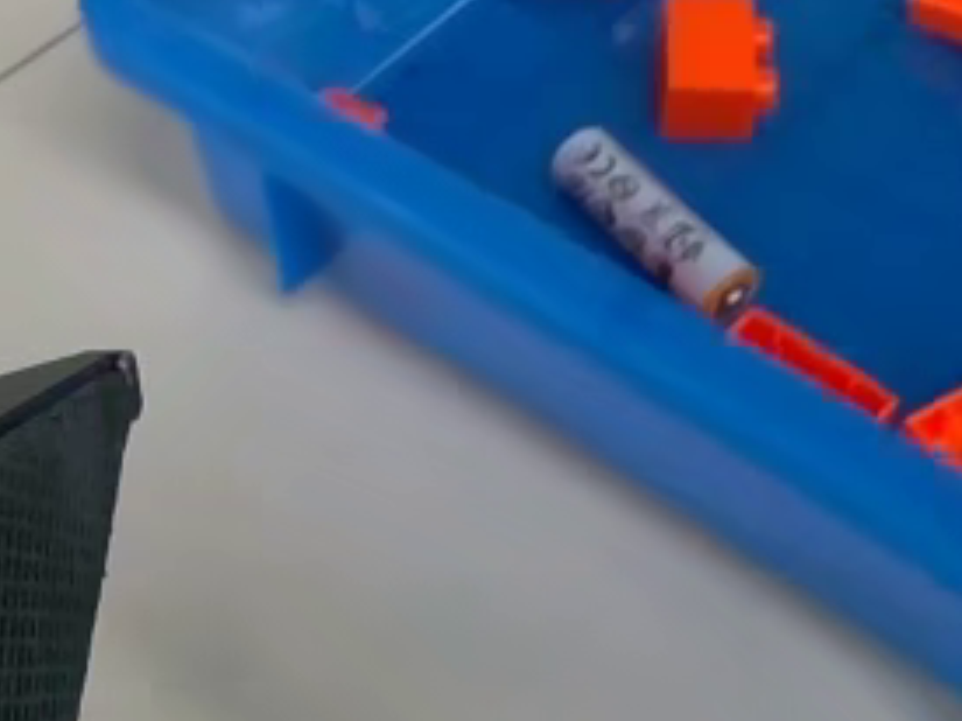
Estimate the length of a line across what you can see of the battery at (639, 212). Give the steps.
Real size: about 4.7 cm
Edges: (563, 142), (741, 306)
Size in the image = sqrt((741 - 563)^2 + (306 - 142)^2) = 242 px
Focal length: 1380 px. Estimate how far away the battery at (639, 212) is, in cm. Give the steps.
Distance from the camera = focal length * real size / size in the image = 1380 * 4.7 / 242 = 26.8 cm
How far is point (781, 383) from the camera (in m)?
0.184
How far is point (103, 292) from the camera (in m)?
0.263
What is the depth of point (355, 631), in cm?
21.9
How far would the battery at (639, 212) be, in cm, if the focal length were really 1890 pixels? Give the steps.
Distance from the camera = focal length * real size / size in the image = 1890 * 4.7 / 242 = 36.7 cm
